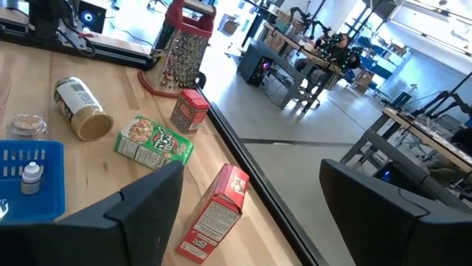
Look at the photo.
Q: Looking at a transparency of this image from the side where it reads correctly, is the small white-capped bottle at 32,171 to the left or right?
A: left
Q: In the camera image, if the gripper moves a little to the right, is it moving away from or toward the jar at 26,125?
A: away from
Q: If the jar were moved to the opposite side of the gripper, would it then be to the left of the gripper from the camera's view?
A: no
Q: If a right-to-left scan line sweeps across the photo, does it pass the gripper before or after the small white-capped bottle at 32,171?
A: before
